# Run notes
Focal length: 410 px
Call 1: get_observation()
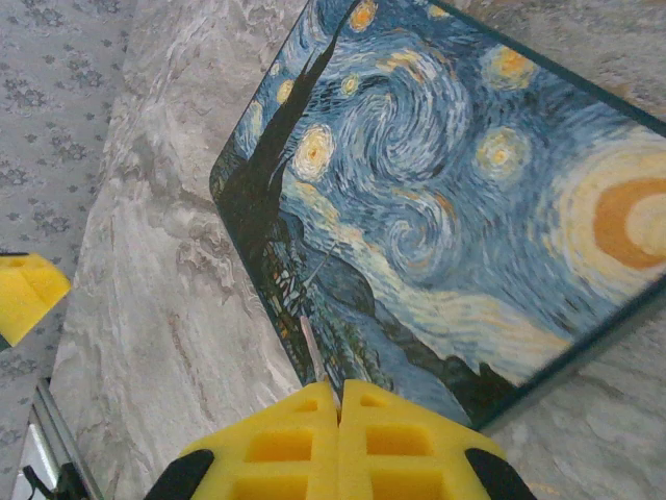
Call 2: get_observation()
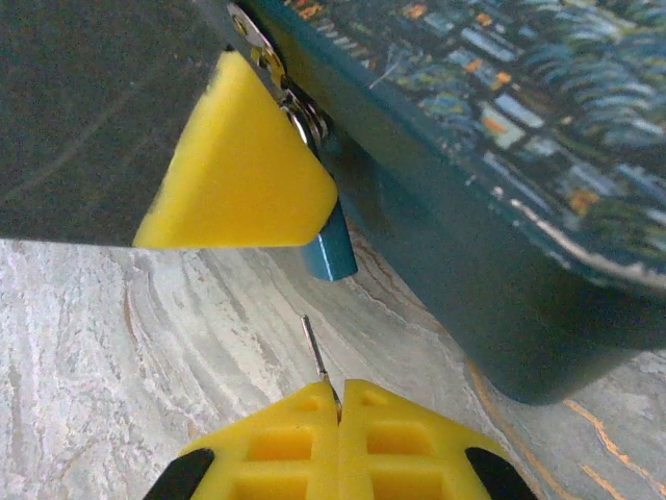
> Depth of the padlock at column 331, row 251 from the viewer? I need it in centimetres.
The padlock at column 331, row 251 sits about 9.4 centimeters away.
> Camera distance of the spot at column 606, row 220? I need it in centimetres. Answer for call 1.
Estimated at 9.2 centimeters.
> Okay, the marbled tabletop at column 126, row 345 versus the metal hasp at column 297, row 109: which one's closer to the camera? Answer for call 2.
The metal hasp is closest.
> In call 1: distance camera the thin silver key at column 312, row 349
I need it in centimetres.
About 14.6 centimeters.
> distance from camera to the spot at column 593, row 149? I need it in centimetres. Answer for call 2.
Depth: 4.6 centimeters.
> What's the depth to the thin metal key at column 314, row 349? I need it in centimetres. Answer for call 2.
Maybe 13.2 centimeters.
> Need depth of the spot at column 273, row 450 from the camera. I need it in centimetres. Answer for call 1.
About 7.4 centimeters.
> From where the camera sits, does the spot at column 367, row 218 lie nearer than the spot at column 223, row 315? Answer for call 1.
yes
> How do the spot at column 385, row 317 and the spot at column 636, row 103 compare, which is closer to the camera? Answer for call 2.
The spot at column 636, row 103 is nearer.
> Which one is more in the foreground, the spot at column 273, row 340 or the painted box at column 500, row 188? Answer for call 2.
The painted box at column 500, row 188 is nearer.
